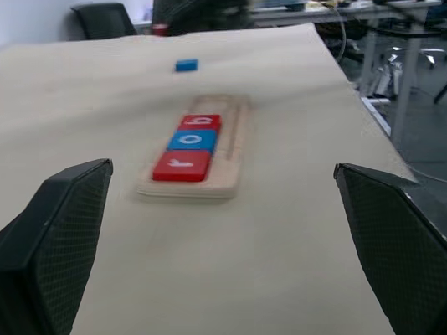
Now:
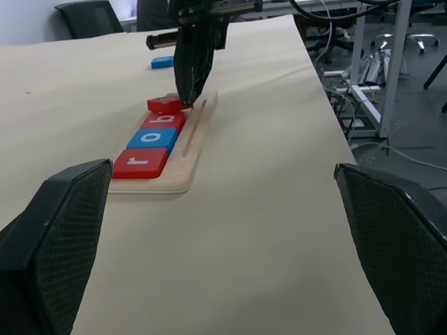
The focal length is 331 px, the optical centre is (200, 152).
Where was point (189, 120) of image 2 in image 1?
[226, 123]
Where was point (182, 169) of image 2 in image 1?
[227, 173]
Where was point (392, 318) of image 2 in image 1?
on the gripper
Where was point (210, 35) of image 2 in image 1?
moved
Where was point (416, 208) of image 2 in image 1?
on the gripper
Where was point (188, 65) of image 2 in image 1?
moved
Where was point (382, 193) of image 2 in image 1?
on the gripper
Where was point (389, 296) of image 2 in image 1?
on the gripper
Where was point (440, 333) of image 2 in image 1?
on the gripper
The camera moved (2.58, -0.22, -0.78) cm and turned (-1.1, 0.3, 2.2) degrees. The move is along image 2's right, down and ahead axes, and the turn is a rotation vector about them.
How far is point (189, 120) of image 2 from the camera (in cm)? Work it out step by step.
Match in image 1: (226, 123)
Lens distortion: small
Corrected for the turn = (226, 123) rotated by (1.1, -0.3, -2.2) degrees = (223, 116)
Disparity in x = 223 − 189 = 34 px
Pixels from centre = 223 − 200 = 23 px
Depth = (focal length × move right − pixels from centre × move ahead) / disparity = (331 × 2.58 − 23 × (-0.78)) / 34 = (853.98 − (-17.94)) / 34 = 871.92 / 34 = 25.6 cm
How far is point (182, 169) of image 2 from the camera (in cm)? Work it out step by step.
Match in image 1: (227, 173)
Lens distortion: small
Corrected for the turn = (227, 173) rotated by (1.1, -0.3, -2.2) degrees = (226, 166)
Disparity in x = 226 − 182 = 44 px
Pixels from centre = 226 − 200 = 26 px
Depth = (focal length × move right − pixels from centre × move ahead) / disparity = (331 × 2.58 − 26 × (-0.78)) / 44 = (853.98 − (-20.28)) / 44 = 874.26 / 44 = 19.9 cm
